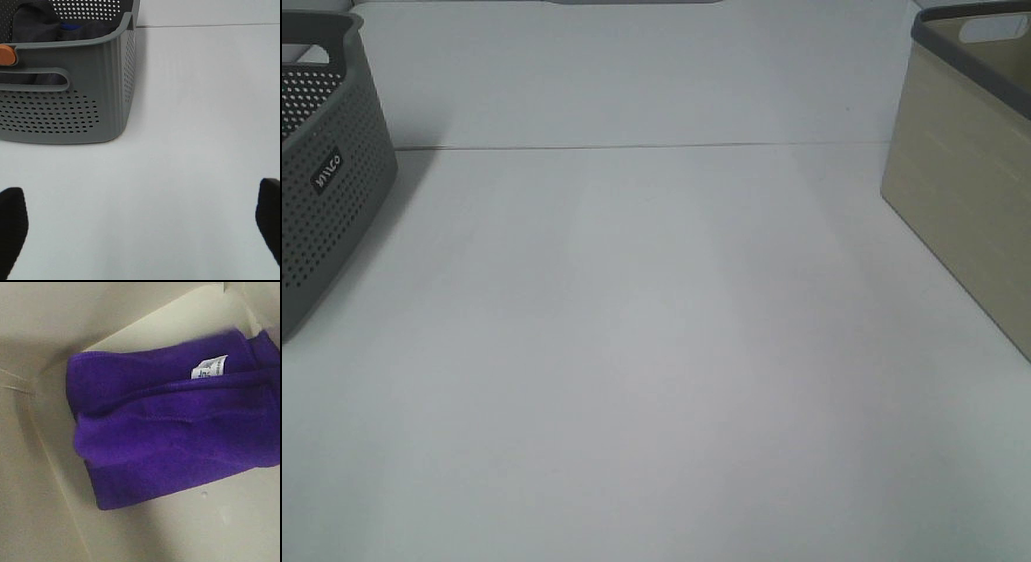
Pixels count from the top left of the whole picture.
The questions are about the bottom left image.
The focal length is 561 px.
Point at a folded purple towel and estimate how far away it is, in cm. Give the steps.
Position in the image: (188, 424)
Edge pixels: (170, 347), (204, 484)
Apparent size = sqrt((204 - 170)^2 + (484 - 347)^2) = 141 px
True size ≈ 9.8 cm
Depth = focal length * true size / apparent size = 561 * 9.8 / 141 = 39.0 cm
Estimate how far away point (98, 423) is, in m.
0.370
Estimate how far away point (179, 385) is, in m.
0.373
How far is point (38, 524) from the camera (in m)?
0.373
